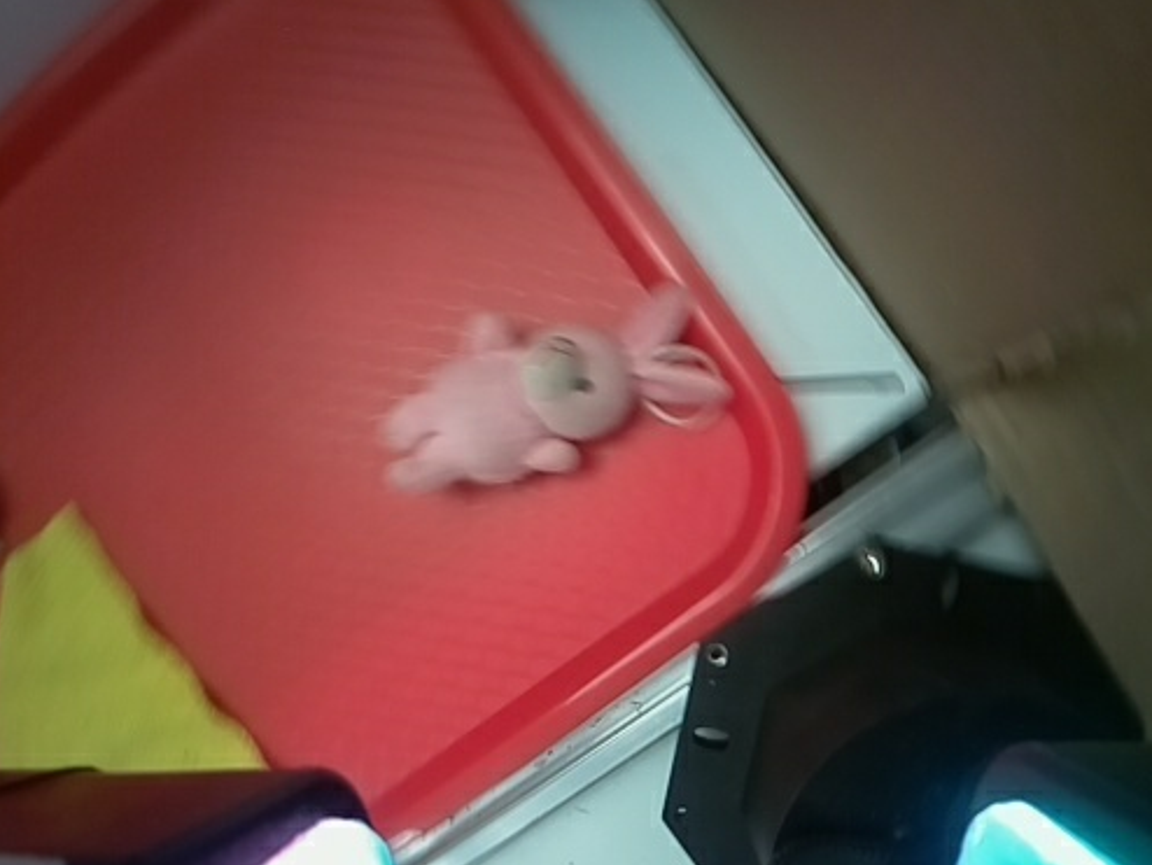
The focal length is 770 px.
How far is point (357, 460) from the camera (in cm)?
27.3
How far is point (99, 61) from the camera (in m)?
0.259
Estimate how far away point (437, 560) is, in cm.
27.5
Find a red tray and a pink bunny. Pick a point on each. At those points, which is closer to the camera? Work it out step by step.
Red tray: pixel (250, 208), depth ~ 26.7 cm
Pink bunny: pixel (509, 411), depth ~ 24.0 cm
Depths: 24.0 < 26.7
Closer: pink bunny
